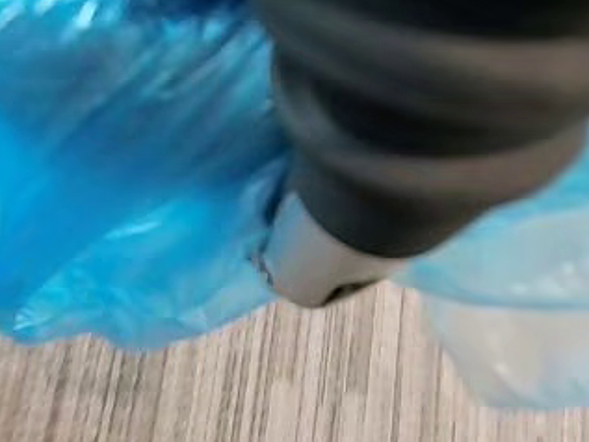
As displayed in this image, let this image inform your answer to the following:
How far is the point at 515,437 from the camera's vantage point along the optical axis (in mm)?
890

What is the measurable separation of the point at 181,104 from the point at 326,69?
0.120ft

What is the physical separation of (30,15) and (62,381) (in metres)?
0.518

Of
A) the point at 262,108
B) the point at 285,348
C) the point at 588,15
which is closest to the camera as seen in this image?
the point at 588,15

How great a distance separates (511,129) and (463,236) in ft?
0.377

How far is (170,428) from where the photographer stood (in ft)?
1.900

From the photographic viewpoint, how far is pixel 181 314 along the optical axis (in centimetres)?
11.4

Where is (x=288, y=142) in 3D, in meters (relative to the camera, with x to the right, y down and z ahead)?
(-0.001, -0.012, 0.085)

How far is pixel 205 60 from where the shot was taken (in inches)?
3.42

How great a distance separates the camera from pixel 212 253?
0.106 meters

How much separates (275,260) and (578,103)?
0.191ft

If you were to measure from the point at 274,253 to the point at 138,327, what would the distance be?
3.6 centimetres

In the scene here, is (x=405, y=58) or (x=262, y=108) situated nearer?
(x=405, y=58)

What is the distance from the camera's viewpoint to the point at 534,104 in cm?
5.7

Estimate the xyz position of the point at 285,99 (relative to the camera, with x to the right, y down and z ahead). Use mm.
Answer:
(-1, -15, 70)

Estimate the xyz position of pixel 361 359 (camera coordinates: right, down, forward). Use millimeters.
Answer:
(85, 180, 747)

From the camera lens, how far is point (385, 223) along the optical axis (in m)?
0.075

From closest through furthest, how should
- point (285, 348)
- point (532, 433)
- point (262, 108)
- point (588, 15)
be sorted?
1. point (588, 15)
2. point (262, 108)
3. point (285, 348)
4. point (532, 433)

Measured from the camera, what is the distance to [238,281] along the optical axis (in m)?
0.111

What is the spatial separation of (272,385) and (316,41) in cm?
63.9

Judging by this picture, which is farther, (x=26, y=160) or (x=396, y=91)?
(x=26, y=160)

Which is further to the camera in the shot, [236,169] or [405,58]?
[236,169]

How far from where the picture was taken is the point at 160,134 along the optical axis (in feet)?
0.299
